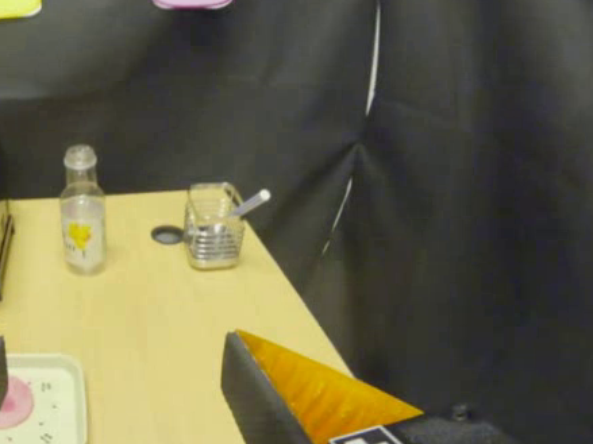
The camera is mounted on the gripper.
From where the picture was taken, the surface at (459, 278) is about 89.4cm away.
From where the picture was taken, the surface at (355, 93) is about 99.0cm away.
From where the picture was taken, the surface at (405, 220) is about 99.6cm away.
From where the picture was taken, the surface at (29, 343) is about 41.1cm away.
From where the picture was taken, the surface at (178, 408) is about 39.7cm away.
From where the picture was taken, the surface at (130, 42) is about 70.7cm away.
